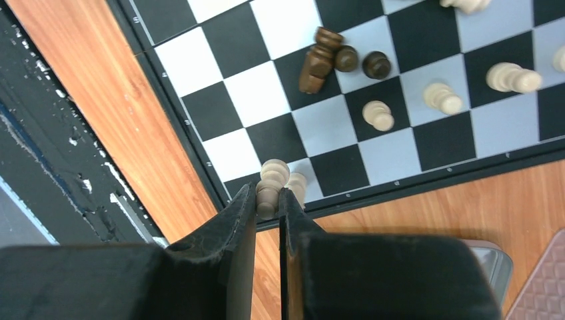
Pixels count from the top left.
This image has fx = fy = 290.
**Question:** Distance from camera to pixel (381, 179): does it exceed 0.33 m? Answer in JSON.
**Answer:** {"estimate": false}

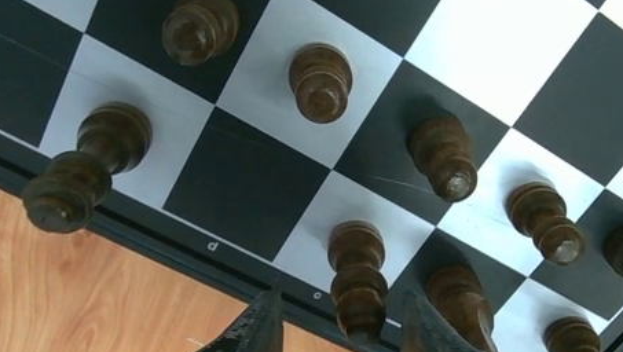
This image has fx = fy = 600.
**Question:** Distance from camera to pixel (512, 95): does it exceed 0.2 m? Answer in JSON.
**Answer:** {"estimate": false}

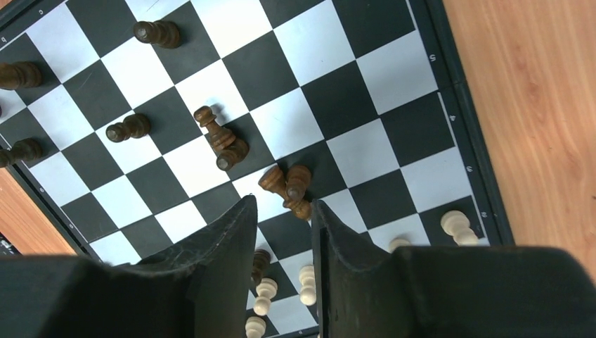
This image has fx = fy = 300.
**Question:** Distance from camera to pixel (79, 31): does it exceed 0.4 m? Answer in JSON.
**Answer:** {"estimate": false}

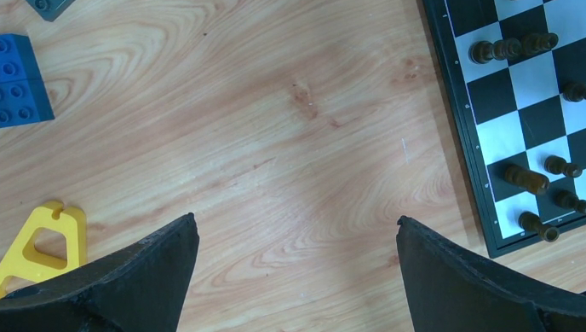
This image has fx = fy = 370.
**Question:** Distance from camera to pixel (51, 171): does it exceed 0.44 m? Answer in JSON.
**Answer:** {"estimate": false}

